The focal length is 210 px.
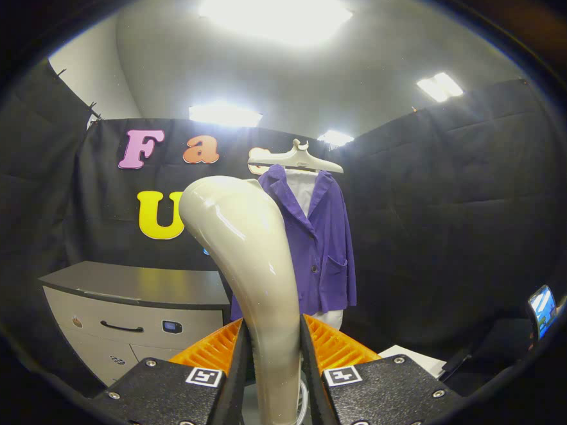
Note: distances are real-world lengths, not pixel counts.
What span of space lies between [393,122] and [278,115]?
2.384m

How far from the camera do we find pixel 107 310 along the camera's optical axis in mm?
302

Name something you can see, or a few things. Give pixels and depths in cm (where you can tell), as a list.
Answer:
- thin clear hose (305, 403)
- white shirt (302, 187): 77.2 cm
- purple jacket (329, 244): 72.6 cm
- garment steamer (250, 270)
- grey cabinet (139, 296): 36.8 cm
- pale hanger (295, 158)

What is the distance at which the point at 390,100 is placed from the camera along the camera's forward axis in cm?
228.8

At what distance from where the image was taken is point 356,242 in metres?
1.247

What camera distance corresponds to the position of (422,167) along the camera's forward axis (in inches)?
33.80

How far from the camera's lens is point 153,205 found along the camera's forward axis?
3.460ft

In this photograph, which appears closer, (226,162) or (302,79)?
(226,162)

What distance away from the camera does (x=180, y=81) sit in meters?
1.878

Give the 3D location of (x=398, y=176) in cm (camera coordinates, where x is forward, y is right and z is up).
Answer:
(101.0, 62.3, 23.1)

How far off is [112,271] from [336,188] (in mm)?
871

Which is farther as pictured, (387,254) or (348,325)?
(348,325)

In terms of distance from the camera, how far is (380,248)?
1.054 m

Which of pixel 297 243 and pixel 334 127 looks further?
pixel 334 127

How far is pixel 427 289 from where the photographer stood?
2.375 feet

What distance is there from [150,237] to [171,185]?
0.380m

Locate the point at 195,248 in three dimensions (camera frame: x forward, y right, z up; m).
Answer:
(1.124, -0.508, -0.235)

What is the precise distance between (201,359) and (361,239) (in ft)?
4.107
